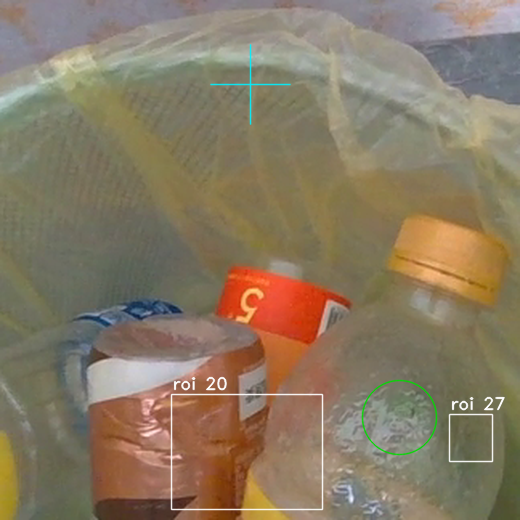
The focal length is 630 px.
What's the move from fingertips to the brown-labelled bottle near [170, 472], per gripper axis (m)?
left 0.033 meters / down 0.073 meters / forward 0.065 meters
